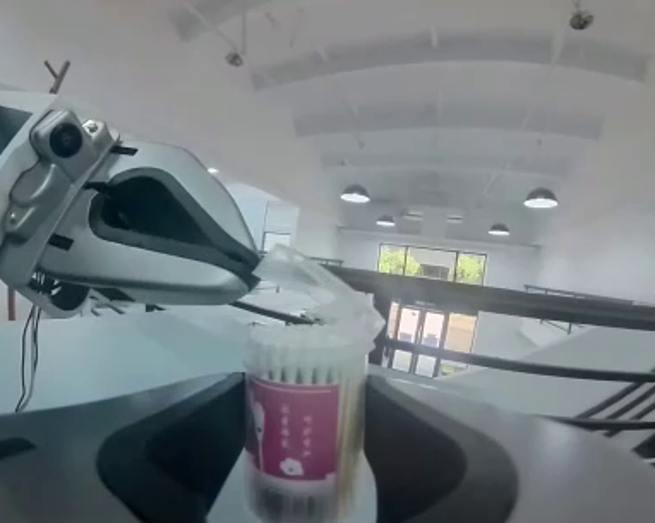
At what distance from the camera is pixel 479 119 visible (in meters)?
3.537

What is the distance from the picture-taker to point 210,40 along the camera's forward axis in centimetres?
245.6

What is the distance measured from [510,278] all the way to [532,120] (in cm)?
377.1

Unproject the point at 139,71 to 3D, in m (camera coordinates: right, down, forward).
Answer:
(-2.201, -2.253, 2.178)

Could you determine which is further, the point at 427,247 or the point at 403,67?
the point at 427,247

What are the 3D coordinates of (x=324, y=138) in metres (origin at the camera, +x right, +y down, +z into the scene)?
(-0.034, -2.513, 4.951)

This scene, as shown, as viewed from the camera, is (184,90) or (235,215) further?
(184,90)

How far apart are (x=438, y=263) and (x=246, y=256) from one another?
6.687 metres

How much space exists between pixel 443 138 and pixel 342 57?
2.317 meters

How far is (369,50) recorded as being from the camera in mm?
2776

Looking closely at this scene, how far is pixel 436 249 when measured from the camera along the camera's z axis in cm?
618.8

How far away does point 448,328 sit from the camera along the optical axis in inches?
264.92

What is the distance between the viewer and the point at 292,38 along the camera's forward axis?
2.546 metres

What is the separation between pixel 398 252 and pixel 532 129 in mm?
4032

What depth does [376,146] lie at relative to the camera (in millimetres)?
4929

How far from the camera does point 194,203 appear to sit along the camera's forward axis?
11.3cm

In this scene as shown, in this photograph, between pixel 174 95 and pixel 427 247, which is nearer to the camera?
pixel 174 95
